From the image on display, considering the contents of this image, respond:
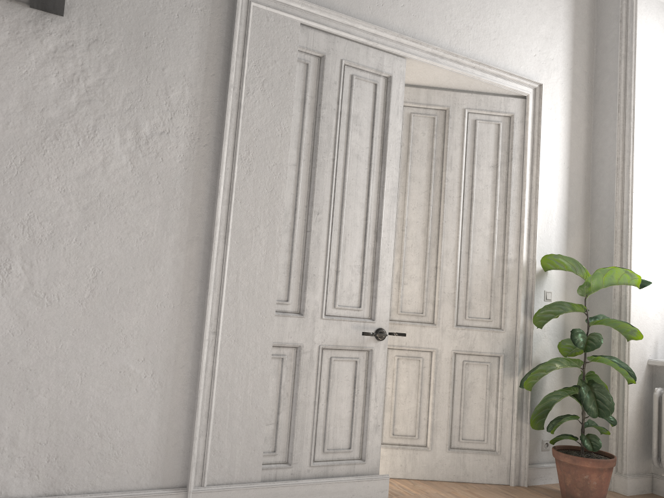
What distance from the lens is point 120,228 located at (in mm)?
2919

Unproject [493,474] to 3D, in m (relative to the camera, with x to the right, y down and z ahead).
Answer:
(1.13, 1.54, 4.01)

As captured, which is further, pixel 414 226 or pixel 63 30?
pixel 414 226

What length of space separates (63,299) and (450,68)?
284 centimetres

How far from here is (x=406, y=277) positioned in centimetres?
412

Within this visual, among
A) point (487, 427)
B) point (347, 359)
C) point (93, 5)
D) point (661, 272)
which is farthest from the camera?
point (661, 272)

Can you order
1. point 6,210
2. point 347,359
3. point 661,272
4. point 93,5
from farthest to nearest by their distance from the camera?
1. point 661,272
2. point 347,359
3. point 93,5
4. point 6,210

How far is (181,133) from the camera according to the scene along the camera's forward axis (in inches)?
122

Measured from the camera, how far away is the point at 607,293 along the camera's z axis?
4.31m

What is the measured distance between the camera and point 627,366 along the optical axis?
379 cm

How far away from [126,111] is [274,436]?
76.6 inches

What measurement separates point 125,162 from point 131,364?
103 centimetres

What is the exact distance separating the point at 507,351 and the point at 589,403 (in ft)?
2.14

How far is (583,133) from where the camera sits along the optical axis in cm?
456

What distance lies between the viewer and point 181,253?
10.0 ft

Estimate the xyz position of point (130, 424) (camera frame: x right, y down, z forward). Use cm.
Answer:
(-101, 86, 289)

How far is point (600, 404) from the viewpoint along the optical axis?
3.64 m

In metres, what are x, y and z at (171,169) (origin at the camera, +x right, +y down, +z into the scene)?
(-0.85, -0.45, 3.05)

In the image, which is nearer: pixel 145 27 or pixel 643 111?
pixel 145 27

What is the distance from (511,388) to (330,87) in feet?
7.93

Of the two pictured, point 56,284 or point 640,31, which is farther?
point 640,31

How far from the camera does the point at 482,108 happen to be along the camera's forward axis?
4.27 meters

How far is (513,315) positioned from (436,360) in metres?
0.65
